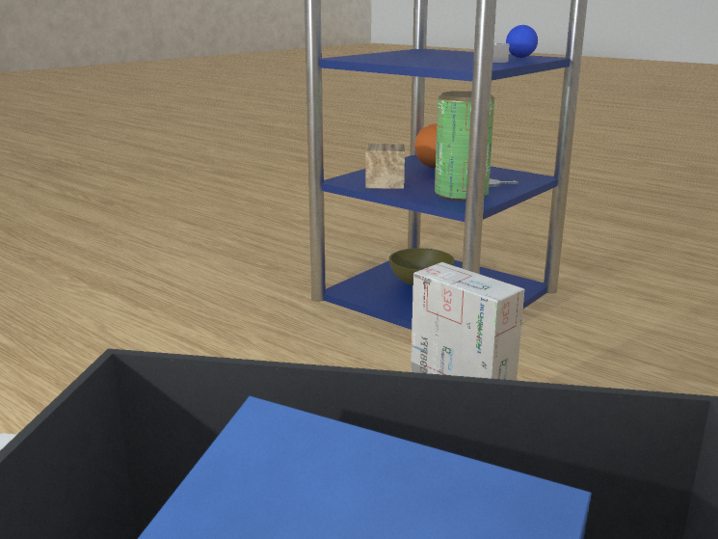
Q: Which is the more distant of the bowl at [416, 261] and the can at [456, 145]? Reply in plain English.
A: Of the bowl at [416, 261] and the can at [456, 145], the one sitting further away is the bowl.
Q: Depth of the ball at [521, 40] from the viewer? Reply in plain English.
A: The photo places the ball at [521, 40] at a depth of 91.0 cm.
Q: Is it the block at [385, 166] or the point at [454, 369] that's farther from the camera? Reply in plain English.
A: Ranking the block at [385, 166] and the point at [454, 369] by depth, the farther comes out as the block at [385, 166].
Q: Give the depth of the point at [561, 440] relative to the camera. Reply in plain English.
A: The scene depth at the point at [561, 440] is 47.1 cm.
